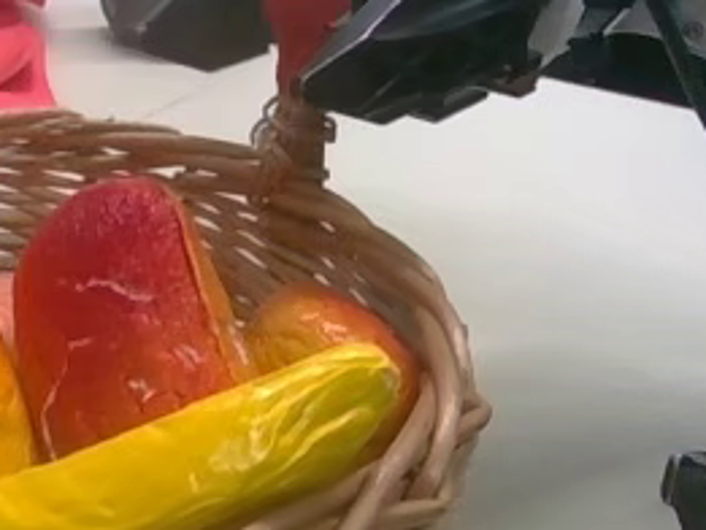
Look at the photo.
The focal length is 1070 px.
- closest between the spot at pixel (131,450) and the spot at pixel (41,123): the spot at pixel (131,450)
- Distance (the spot at pixel (155,20), the spot at pixel (131,450)): 58.4 cm
- the spot at pixel (561,14) distance from lens: 28.0 cm
- the spot at pixel (209,469) range from camera: 15.3 cm
